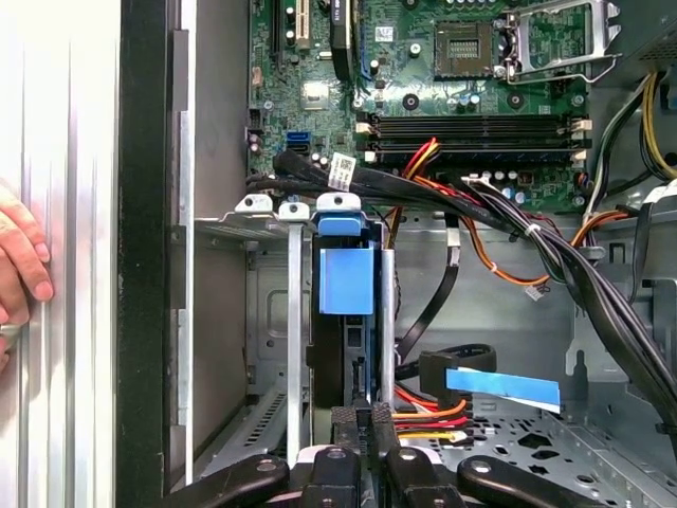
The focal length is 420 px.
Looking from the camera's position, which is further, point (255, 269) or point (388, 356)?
point (255, 269)

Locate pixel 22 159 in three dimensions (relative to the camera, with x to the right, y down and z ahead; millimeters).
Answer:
(-261, -82, 345)

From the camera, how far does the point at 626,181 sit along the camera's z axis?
0.990ft

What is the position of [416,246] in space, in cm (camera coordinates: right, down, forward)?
(6.1, -0.9, 32.0)

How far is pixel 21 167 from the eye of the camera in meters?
0.345

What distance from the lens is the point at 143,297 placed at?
0.508 ft

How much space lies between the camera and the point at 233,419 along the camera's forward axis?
0.903ft

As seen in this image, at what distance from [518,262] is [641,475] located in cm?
14.8

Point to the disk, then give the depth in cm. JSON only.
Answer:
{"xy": [346, 282], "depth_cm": 16.6}

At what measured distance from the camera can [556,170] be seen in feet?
0.979

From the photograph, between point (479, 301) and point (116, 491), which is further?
point (479, 301)

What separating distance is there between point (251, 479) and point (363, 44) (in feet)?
0.943

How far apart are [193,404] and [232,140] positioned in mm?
180

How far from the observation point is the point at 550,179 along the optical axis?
29.8 cm

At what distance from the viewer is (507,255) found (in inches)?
12.37

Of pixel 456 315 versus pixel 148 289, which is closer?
pixel 148 289

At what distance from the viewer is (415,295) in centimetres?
32.0

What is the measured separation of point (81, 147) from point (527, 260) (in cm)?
36.4
